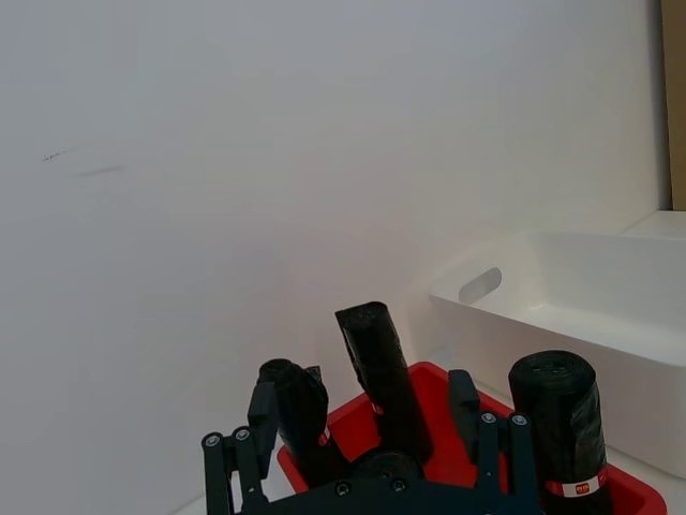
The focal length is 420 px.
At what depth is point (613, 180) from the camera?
2.311ft

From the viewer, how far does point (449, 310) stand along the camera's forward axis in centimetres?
46.5

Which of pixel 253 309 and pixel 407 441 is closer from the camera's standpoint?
pixel 407 441

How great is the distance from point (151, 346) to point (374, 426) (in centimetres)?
23.6

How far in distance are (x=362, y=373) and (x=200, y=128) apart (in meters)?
0.28

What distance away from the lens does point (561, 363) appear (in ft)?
0.78

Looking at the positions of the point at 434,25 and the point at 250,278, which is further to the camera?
the point at 434,25

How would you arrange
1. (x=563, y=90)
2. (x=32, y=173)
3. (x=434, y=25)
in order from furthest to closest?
(x=563, y=90) > (x=434, y=25) > (x=32, y=173)

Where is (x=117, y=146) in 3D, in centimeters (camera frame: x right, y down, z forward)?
(-20.9, -9.6, 38.5)

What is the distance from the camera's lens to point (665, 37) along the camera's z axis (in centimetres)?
68.2

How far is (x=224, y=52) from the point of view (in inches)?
16.28

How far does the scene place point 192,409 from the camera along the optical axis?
0.44m

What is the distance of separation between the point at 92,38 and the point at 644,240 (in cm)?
57.6

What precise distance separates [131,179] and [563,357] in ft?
1.25

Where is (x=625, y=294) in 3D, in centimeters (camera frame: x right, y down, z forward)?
(32.7, 5.0, 48.8)

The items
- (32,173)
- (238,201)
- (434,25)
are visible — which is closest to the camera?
(32,173)

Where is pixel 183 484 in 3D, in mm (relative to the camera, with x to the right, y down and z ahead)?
(-173, 250, 450)

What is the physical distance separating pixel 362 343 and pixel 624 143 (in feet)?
2.04

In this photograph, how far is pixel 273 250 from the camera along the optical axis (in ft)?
1.51

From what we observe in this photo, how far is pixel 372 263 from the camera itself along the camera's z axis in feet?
1.70

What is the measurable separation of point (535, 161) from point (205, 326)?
19.89 inches

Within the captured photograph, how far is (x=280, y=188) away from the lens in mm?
456

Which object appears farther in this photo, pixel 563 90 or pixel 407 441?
pixel 563 90
